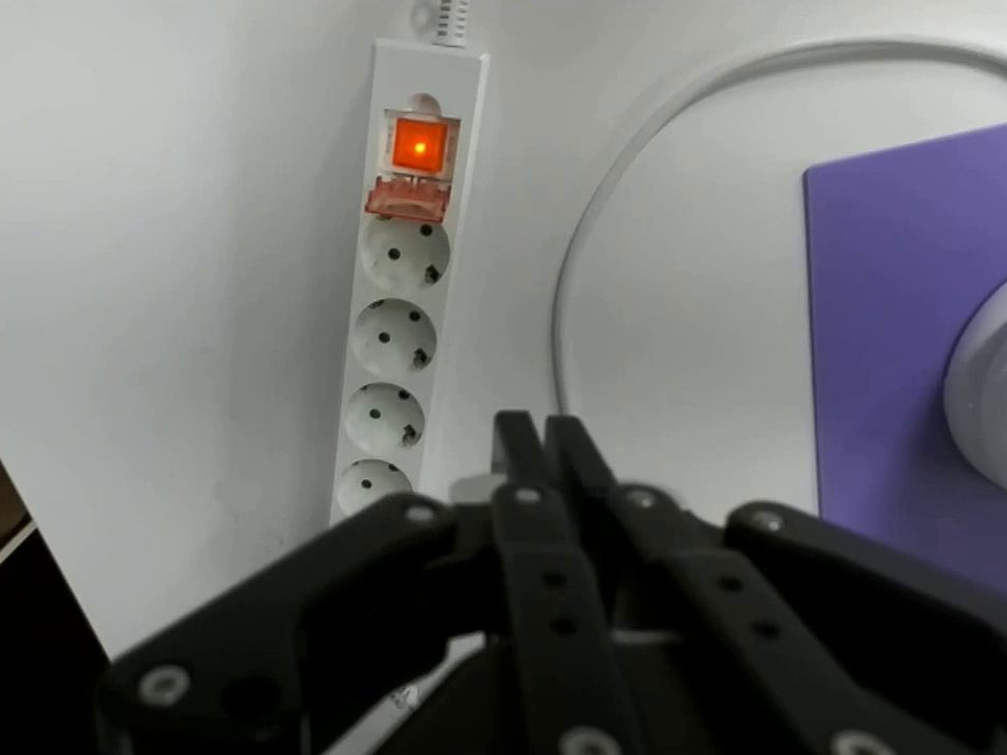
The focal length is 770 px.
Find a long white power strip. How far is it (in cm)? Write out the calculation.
Location: (427, 92)
Edges: (354, 280), (452, 290)
Size in pixels = sqrt((452 - 354)**2 + (290 - 280)**2) = 99 px
Real size ~ 4.4 cm
Depth = focal length * real size / size in pixels = 770 * 4.4 / 99 = 34.2 cm
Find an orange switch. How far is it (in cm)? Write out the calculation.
Location: (419, 134)
Edges: (393, 143), (443, 148)
Size in pixels = sqrt((443 - 393)**2 + (148 - 143)**2) = 50 px
Real size ~ 2.1 cm
Depth = focal length * real size / size in pixels = 770 * 2.1 / 50 = 32.3 cm
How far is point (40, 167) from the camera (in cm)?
38.8
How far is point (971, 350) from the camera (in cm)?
34.8
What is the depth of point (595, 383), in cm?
39.1
